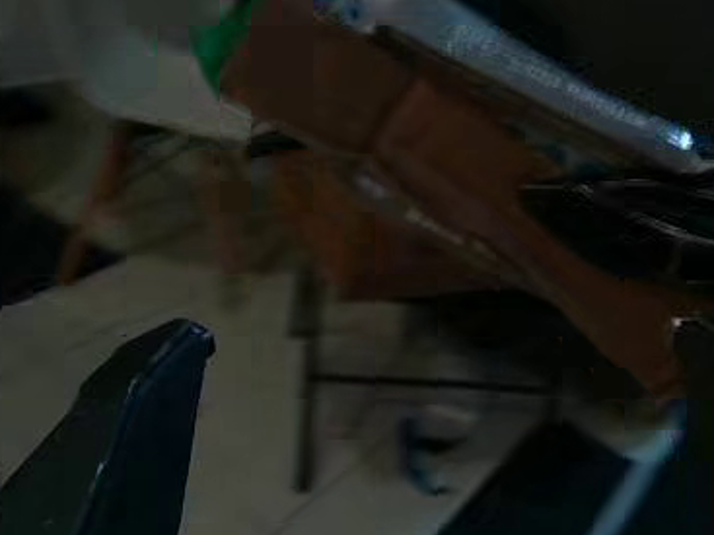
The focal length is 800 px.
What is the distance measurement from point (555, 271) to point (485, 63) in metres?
0.045

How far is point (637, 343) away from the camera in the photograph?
0.164 meters

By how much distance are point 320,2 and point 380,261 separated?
0.797 metres

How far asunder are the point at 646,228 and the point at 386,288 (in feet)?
2.677

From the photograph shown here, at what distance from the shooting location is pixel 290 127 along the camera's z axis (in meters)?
0.150

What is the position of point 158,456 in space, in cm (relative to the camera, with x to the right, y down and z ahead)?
(-2.2, 2.1, 8.9)

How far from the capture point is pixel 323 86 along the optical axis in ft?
0.472

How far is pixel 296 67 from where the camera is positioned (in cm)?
14.2

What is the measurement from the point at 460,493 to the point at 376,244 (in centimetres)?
48.0

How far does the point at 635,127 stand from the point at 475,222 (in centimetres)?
3.5

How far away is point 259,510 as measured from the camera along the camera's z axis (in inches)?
44.74

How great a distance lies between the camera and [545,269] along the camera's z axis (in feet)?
0.521

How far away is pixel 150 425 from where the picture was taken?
0.288ft

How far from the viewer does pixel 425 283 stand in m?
0.981

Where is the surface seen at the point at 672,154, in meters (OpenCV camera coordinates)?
(0.057, -0.021, 0.140)

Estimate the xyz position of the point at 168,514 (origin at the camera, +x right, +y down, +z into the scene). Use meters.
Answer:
(-0.022, 0.029, 0.095)

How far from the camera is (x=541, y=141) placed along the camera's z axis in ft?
0.483
